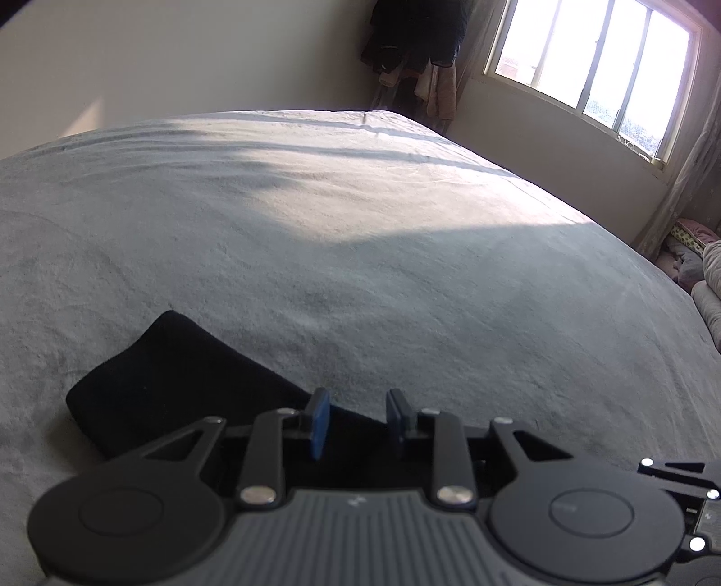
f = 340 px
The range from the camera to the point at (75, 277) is eighteen centimetres.
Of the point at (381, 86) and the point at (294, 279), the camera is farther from the point at (381, 86).
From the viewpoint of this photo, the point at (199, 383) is fifteen centimetres away.
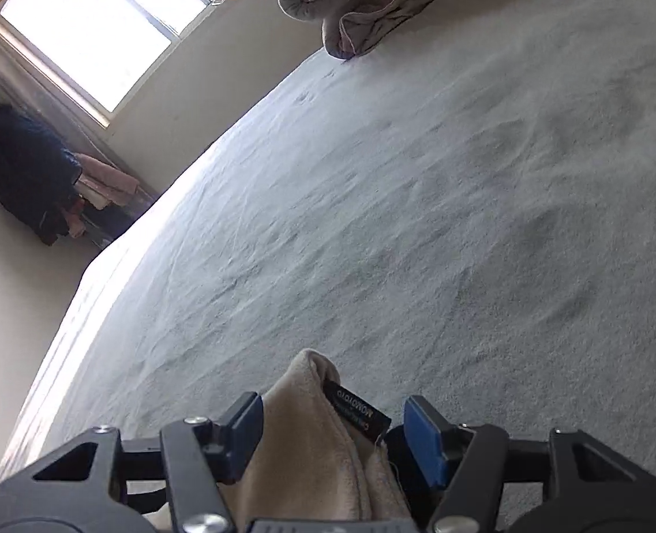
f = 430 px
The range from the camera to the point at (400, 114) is forty-four centimetres.
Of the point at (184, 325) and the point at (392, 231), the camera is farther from the point at (184, 325).
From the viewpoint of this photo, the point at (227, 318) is forty-one centimetres away.
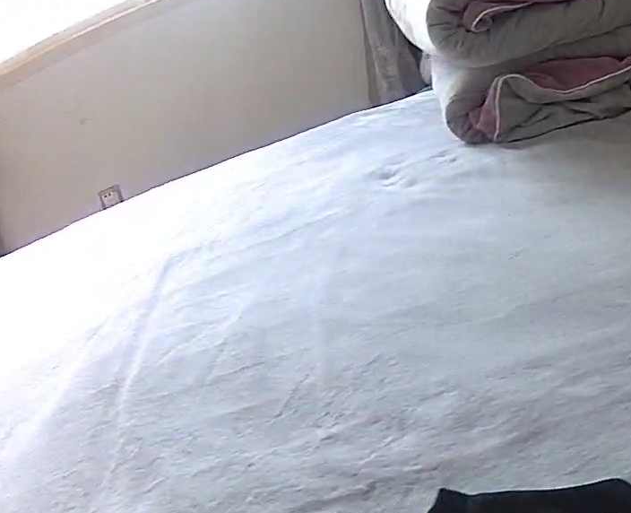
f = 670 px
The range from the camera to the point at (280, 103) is two hundred thirty-four centimetres.
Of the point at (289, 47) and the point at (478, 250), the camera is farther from the point at (289, 47).
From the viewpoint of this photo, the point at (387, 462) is thirty-four centimetres away.
